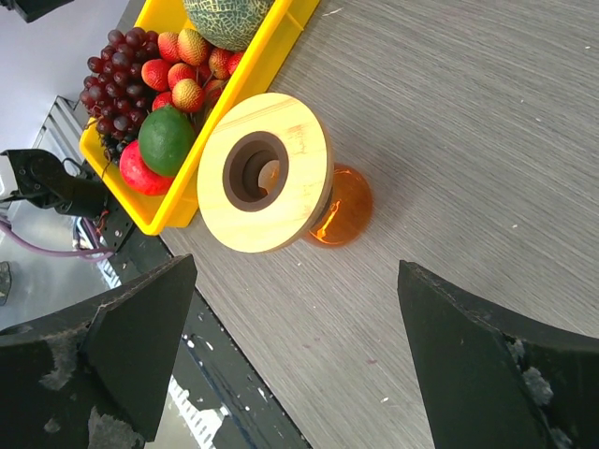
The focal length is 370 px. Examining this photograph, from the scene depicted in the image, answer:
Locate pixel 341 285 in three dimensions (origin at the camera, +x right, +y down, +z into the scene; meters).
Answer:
(0.041, 0.063, 0.376)

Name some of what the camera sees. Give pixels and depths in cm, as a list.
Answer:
- dripper (301, 185): 24.8 cm

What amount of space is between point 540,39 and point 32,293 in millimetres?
878

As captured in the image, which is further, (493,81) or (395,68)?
(395,68)

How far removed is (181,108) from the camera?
0.432 metres

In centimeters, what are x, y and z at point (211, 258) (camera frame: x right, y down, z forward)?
(-11.6, 4.5, 47.5)

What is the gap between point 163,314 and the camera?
118mm

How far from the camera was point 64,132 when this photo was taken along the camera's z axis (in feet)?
2.365

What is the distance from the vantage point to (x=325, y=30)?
425 mm

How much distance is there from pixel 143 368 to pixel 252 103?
0.724ft

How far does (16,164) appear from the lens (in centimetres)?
48.0

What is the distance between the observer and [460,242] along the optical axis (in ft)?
1.059

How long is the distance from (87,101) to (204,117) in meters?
0.167

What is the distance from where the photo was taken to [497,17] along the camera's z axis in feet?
1.078

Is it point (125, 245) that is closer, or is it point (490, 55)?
point (490, 55)

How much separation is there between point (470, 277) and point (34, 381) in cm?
31.9

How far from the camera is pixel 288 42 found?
1.419 feet

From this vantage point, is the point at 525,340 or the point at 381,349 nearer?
the point at 525,340
